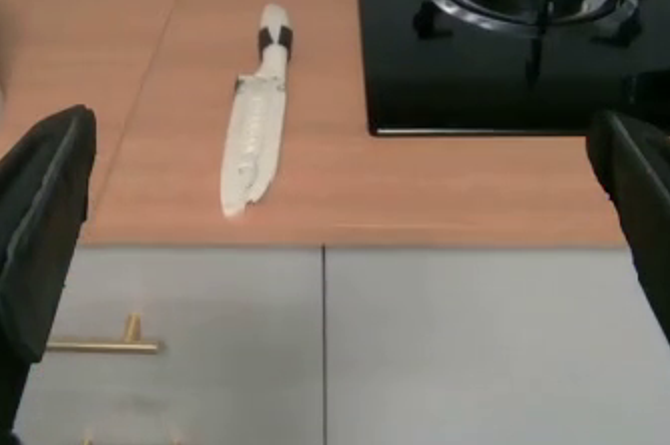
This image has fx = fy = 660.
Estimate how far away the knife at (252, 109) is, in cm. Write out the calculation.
Actual size ≈ 4.1 cm
Edges: (234, 107), (284, 115)
Apparent size = sqrt((284 - 234)^2 + (115 - 107)^2) = 51 px
Distance from the camera = focal length * actual size / apparent size = 660 * 4.1 / 51 = 53.1 cm
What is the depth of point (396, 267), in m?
0.488
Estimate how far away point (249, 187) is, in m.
0.473
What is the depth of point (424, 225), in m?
0.458
